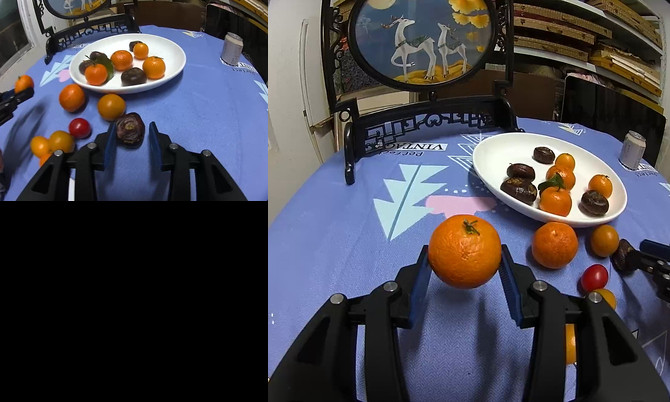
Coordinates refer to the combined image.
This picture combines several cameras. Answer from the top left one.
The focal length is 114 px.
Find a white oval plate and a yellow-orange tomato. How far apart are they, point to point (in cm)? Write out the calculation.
White oval plate: at (170, 45), depth ~ 25.6 cm
Yellow-orange tomato: at (111, 107), depth ~ 13.6 cm
Gap in the image plane ~ 18.6 cm
Depth gap = 25.6 - 13.6 = 12.0 cm
Straight-line distance = sqrt(gap in the image plane**2 + depth gap**2) = sqrt(18.6**2 + 12.0**2) = 22.1 cm
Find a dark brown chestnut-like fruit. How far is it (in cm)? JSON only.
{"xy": [130, 132], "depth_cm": 11.7}
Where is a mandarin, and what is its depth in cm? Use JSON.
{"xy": [72, 97], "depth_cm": 14.9}
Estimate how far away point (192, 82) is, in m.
0.197
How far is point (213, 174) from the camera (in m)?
0.043
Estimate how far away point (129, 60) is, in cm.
21.2
